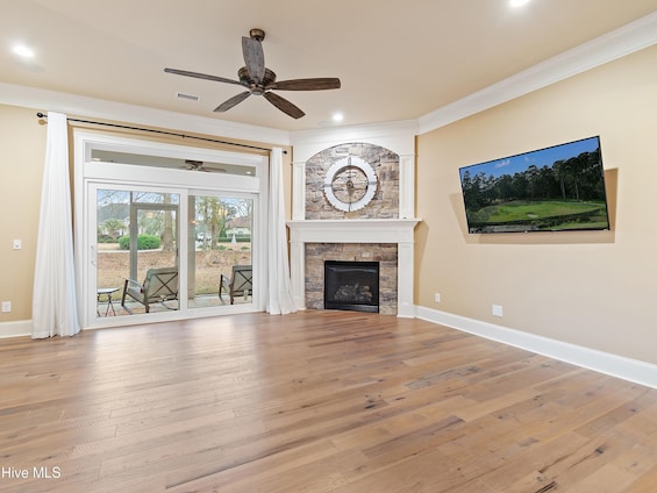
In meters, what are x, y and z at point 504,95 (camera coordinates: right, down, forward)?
(2.11, -1.81, 3.92)

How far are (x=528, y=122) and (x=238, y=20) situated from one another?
3208mm

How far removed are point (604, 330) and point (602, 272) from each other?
0.55 meters

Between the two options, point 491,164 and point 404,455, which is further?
point 491,164

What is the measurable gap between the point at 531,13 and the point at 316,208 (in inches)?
148

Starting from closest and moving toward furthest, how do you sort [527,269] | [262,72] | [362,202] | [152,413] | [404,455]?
[404,455]
[152,413]
[262,72]
[527,269]
[362,202]

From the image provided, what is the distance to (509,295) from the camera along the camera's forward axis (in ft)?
12.8

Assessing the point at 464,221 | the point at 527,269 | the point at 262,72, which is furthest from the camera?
the point at 464,221

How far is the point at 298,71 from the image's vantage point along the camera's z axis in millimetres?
3617

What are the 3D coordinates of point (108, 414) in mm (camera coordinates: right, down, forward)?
(-1547, 1182, 2271)

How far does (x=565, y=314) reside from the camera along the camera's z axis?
335cm

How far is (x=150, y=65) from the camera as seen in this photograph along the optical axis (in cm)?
349

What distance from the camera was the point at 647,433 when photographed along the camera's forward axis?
210cm

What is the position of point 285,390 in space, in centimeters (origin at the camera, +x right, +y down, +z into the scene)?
(-35, 118, 266)

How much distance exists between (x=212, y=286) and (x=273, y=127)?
285 cm

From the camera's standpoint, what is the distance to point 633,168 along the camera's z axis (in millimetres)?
2871

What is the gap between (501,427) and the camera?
2.15 m

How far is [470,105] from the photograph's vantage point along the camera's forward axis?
433 centimetres

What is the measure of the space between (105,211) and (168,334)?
2.00m

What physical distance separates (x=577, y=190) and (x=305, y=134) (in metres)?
4.01

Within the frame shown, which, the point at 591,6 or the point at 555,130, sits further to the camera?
the point at 555,130

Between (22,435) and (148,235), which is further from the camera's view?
(148,235)

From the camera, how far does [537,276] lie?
11.8ft
